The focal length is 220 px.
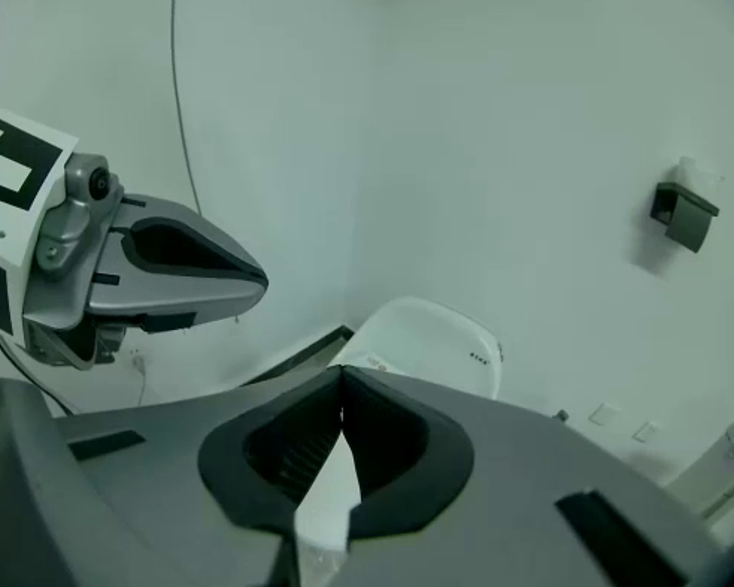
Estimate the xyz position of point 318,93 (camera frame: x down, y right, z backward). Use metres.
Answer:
(-0.636, -0.145, -0.541)

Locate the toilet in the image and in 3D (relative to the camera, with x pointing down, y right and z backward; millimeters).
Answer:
(430,330), at (100, 166, -592)

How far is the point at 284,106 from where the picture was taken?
48.9 centimetres

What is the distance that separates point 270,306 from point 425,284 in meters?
0.603

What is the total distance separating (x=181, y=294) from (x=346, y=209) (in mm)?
871

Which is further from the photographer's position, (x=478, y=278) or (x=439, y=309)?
(x=478, y=278)

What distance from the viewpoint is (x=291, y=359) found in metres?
1.011

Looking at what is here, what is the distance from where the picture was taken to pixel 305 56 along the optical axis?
438 millimetres

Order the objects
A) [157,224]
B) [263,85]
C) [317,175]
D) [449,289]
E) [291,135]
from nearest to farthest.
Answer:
[157,224], [263,85], [291,135], [317,175], [449,289]

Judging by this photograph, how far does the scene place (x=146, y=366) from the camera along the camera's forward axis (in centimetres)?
49.6

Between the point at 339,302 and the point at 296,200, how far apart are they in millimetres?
578

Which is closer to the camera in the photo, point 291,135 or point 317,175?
point 291,135

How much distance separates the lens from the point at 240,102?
15.67 inches

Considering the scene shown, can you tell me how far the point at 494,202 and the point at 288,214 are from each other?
671 mm

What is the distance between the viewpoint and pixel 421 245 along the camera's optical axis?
2.761 ft

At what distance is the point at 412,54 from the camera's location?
0.545m

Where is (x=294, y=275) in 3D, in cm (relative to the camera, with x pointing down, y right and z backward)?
(-6.4, -27.3, -82.1)

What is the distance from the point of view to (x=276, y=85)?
438 mm
